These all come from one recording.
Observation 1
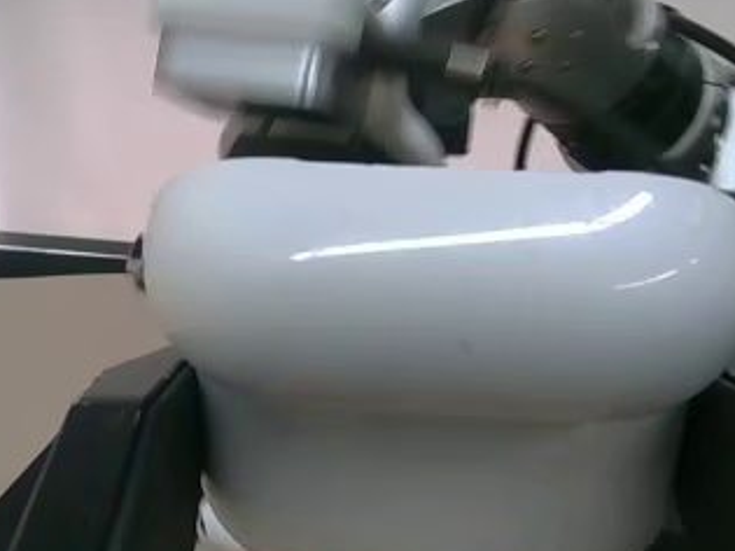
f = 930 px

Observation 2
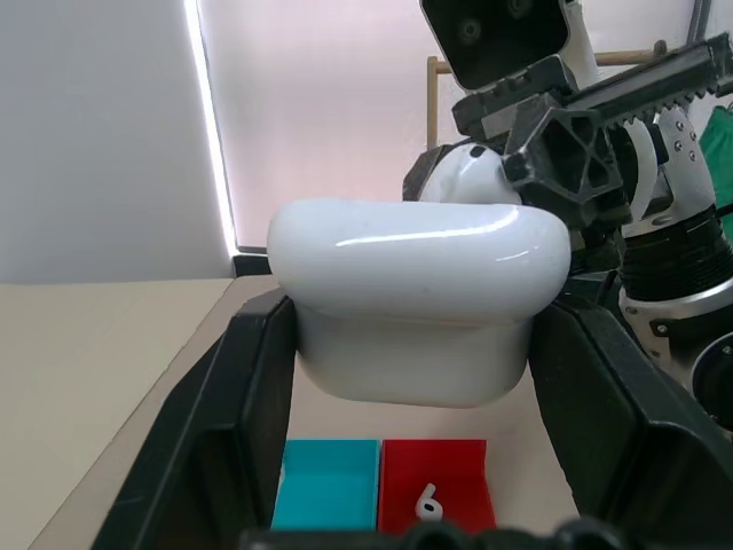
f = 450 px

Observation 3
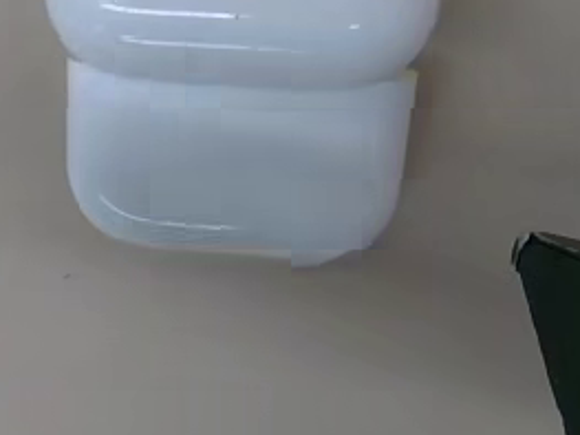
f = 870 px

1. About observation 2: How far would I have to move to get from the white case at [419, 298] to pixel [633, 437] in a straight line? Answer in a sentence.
A string stretched from the white case at [419, 298] to pixel [633, 437] would measure 0.037 metres.
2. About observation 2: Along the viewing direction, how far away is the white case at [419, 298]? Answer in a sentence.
The camera depth at the white case at [419, 298] is 0.078 metres.
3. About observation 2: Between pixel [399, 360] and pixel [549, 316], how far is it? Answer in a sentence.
The 3D distance between pixel [549, 316] and pixel [399, 360] comes to 0.030 metres.
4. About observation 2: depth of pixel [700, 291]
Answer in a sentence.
Pixel [700, 291] appears at a camera distance of 0.226 metres.
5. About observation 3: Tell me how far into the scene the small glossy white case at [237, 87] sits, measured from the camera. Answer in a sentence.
The camera is separated from the small glossy white case at [237, 87] by 0.111 metres.
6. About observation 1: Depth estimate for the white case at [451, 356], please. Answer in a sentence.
In camera coordinates, the white case at [451, 356] has a depth of 0.077 metres.
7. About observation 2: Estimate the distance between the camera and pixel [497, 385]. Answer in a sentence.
Pixel [497, 385] appears at a camera distance of 0.093 metres.
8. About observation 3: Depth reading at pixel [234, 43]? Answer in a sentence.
The camera depth at pixel [234, 43] is 0.105 metres.
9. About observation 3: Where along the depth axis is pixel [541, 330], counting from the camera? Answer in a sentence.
The range from the camera to pixel [541, 330] is 0.103 metres.
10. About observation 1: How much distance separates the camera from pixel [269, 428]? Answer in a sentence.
Pixel [269, 428] sits 0.092 metres from the camera.
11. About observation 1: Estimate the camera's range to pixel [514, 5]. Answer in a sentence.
By my estimate, pixel [514, 5] is 0.276 metres from the camera.
